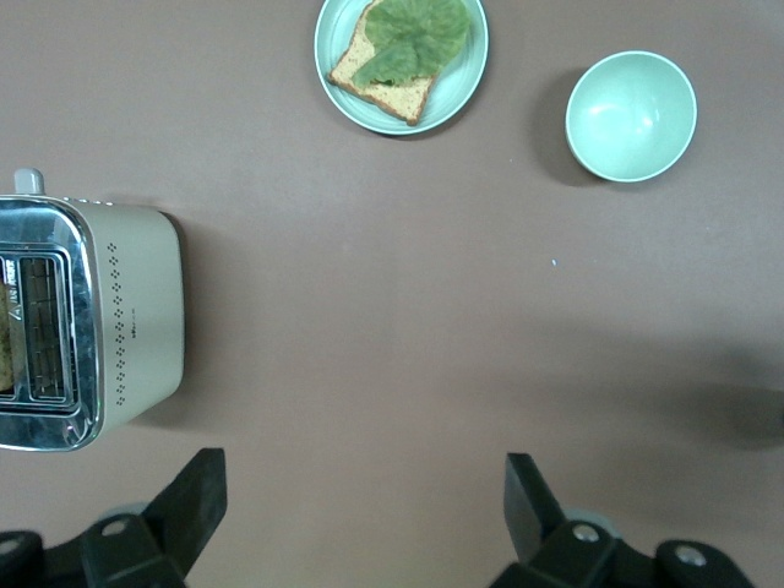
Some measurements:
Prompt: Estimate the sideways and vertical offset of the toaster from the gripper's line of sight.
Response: 27.7 centimetres left, then 4.0 centimetres up

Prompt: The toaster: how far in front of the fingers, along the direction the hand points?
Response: 28.4 centimetres

